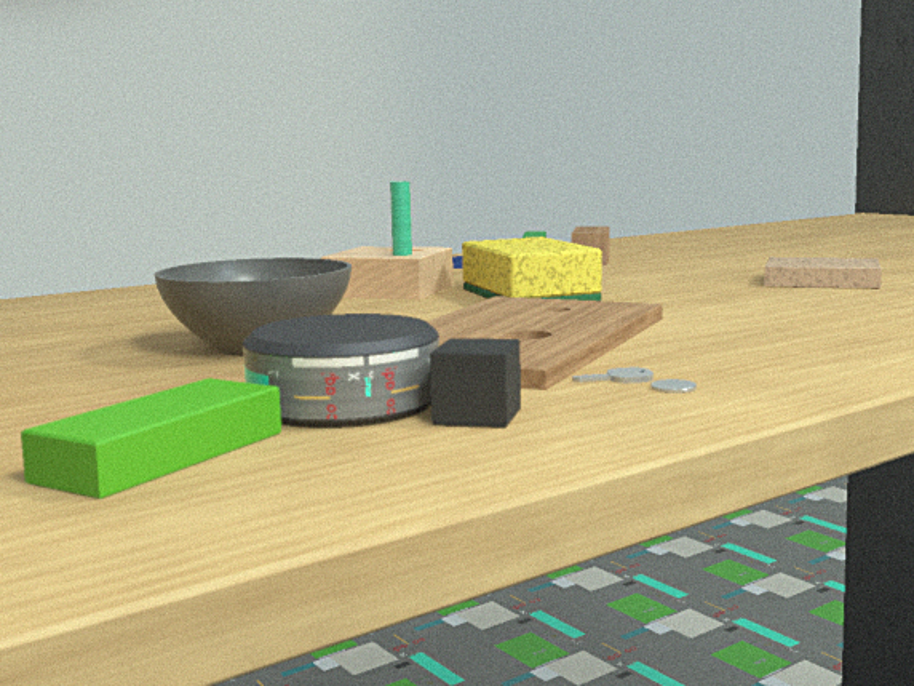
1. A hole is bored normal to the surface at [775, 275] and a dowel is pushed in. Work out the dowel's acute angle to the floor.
about 1 deg
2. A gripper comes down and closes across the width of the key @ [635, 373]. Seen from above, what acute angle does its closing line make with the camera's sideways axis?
about 82 deg
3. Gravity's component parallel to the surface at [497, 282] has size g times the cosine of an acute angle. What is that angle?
about 1 deg
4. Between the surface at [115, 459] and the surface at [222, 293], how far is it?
about 20cm
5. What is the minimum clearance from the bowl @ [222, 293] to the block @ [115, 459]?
about 11cm
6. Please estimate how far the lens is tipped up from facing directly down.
about 79 deg
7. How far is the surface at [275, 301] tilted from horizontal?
about 68 deg
